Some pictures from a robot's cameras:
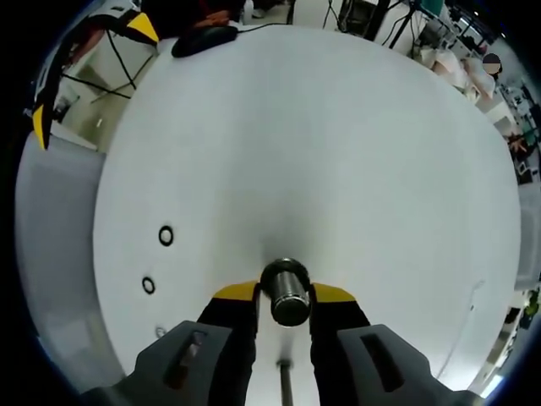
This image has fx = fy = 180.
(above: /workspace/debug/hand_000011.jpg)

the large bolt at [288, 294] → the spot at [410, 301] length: 16.0 centimetres
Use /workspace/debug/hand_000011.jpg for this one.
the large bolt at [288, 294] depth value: 7.7 centimetres
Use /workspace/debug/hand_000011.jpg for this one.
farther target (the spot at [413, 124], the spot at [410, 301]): the spot at [413, 124]
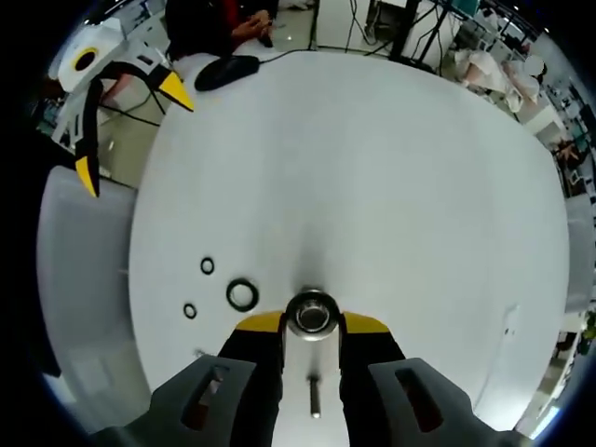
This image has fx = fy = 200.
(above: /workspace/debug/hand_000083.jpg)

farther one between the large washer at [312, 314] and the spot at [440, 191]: the spot at [440, 191]
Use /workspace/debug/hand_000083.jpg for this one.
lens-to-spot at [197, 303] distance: 17.9 centimetres
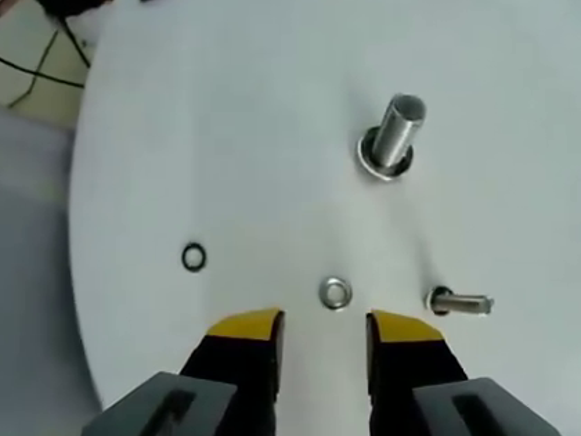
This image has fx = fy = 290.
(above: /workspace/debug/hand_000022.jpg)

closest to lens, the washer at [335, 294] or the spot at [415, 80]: the washer at [335, 294]
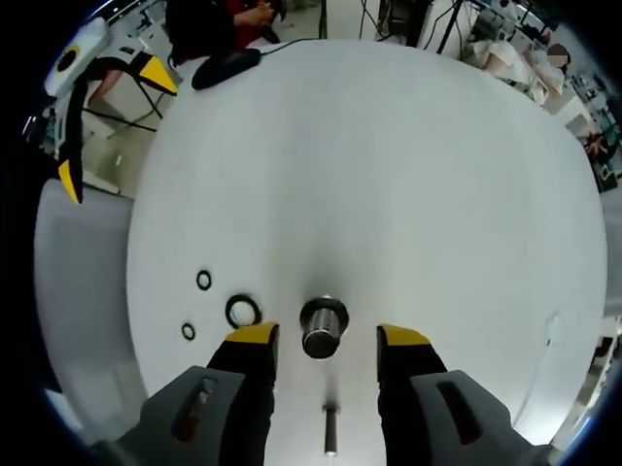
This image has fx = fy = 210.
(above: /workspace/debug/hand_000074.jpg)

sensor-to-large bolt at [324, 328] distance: 9.0 centimetres
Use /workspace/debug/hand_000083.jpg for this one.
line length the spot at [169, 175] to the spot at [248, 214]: 12.9 centimetres
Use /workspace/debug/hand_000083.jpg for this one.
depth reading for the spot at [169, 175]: 20.6 centimetres
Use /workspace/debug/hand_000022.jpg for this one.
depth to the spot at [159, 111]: 20.8 centimetres
